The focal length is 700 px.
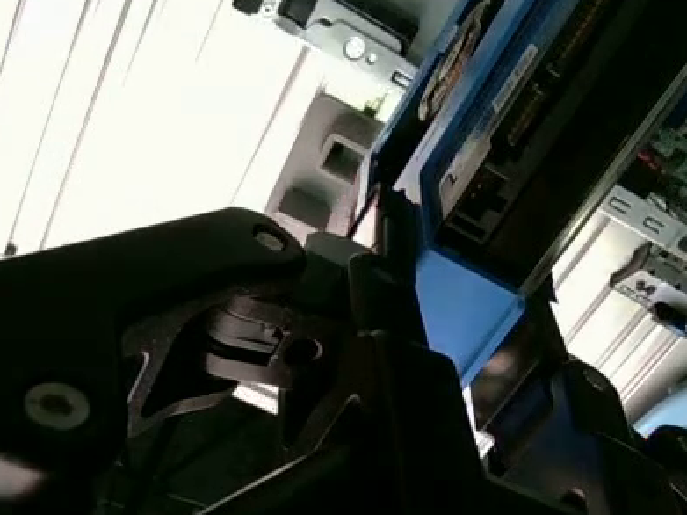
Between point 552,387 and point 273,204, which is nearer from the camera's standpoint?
point 552,387

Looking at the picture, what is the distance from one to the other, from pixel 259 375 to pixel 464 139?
0.226ft

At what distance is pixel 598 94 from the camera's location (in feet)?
0.42

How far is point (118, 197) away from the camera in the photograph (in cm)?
55.6

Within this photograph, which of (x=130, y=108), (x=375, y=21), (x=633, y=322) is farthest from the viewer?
(x=633, y=322)

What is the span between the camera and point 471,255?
0.14 metres

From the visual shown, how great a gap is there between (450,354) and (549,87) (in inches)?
2.20

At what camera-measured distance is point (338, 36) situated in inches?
12.74

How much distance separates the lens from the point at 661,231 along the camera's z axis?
349 millimetres

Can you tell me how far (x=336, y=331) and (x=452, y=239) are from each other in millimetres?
40

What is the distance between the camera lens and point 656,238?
1.151ft

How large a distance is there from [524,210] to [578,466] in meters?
0.06

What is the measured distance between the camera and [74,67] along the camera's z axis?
516mm

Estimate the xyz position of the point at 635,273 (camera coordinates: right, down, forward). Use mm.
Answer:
(175, 9, 404)

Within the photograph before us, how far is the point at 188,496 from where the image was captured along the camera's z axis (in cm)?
175.7

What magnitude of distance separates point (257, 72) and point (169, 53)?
0.06m

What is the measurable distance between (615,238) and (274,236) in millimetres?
482

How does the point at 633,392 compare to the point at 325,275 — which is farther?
the point at 633,392

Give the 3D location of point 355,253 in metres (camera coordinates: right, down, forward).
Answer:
(0.002, 0.000, 0.126)

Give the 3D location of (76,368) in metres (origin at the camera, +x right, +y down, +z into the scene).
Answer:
(-0.028, 0.012, 0.074)

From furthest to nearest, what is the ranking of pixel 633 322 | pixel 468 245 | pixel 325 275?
pixel 633 322
pixel 468 245
pixel 325 275

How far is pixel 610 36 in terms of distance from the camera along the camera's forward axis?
12.4 centimetres

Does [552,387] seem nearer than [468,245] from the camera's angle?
Yes
